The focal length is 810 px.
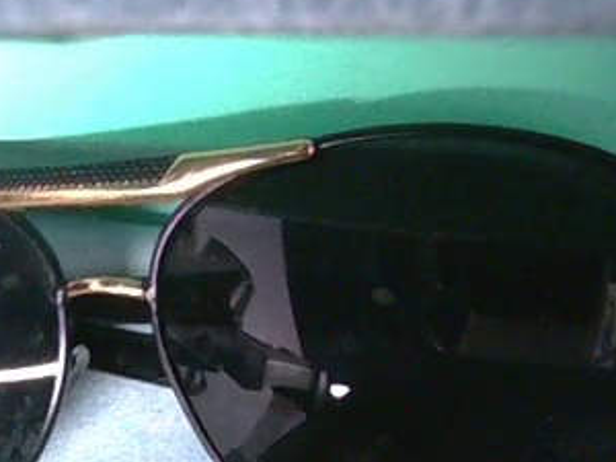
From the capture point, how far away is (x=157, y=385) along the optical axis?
0.112 metres

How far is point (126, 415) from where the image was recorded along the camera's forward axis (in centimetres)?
11.4

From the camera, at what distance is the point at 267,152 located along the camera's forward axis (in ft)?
0.309

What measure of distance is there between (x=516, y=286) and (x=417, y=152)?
18mm

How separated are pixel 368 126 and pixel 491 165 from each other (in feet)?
0.060

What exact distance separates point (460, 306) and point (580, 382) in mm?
14

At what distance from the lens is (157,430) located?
11.3 cm

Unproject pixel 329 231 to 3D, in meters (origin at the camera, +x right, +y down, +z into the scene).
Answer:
(0.002, 0.000, 0.091)

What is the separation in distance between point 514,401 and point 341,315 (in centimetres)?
2.0

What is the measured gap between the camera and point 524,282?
85mm

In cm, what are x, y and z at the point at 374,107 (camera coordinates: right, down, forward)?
(0.8, -1.4, 9.9)

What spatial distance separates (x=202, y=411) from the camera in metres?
0.094

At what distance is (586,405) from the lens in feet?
0.272

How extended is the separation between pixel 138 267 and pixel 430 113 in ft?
0.143

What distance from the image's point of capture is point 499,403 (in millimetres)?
85

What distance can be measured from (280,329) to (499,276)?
25 millimetres

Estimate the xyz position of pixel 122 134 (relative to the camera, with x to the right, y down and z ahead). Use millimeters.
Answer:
(-25, -13, 110)

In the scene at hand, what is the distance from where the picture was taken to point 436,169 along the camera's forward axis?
0.291 ft
